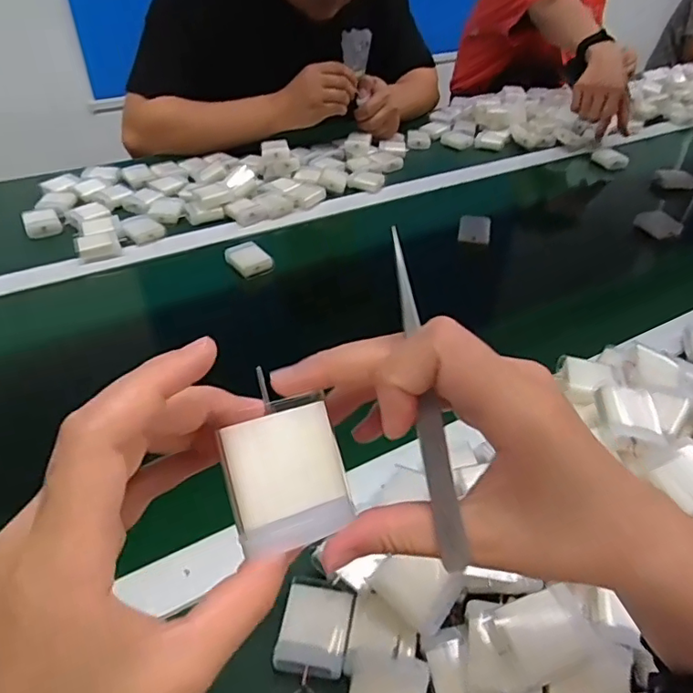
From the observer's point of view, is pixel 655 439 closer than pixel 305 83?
Yes

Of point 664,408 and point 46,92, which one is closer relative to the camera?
point 664,408

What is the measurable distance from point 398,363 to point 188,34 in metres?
1.02

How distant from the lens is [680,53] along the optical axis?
1808 mm

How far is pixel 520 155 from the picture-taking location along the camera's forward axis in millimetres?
986

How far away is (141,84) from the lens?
37.90 inches

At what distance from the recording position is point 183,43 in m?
0.96

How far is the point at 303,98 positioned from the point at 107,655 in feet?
2.98

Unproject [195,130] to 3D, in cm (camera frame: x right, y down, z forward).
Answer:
(-26.4, -37.8, 94.5)

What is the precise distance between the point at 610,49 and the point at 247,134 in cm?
64.5

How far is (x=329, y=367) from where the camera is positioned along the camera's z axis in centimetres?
19.9

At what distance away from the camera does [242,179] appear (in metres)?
0.79

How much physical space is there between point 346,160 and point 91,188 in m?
0.40

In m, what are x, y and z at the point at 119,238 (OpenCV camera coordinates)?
(-0.294, -0.140, 0.701)

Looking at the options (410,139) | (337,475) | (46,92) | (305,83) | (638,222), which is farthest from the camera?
(46,92)

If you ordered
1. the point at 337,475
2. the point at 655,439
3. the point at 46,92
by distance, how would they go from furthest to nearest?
the point at 46,92 > the point at 655,439 > the point at 337,475

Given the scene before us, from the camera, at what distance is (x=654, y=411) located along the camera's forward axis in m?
0.40

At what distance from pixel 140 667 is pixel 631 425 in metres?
0.35

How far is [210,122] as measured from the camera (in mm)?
942

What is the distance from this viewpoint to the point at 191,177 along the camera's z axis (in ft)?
2.78

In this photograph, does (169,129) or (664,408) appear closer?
(664,408)

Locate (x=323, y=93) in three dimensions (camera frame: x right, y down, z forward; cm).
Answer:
(-3.7, -40.5, 86.3)

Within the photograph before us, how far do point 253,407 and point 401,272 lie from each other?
7.1cm
